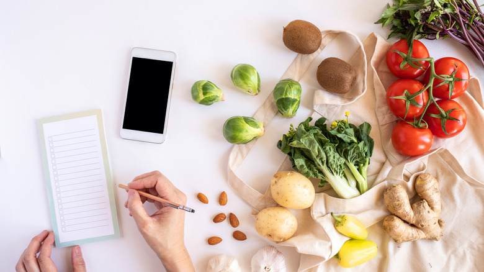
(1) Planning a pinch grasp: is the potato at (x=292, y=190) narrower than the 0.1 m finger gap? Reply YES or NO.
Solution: YES
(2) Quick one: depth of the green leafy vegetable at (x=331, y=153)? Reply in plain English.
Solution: Close to 0.664 m.
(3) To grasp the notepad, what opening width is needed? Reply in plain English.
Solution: Around 0.102 m across.
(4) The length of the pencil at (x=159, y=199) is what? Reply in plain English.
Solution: Best guess, 0.119 m.
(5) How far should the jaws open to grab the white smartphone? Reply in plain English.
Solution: 0.069 m, roughly.
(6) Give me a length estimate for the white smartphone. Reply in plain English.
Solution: My estimate is 0.144 m.
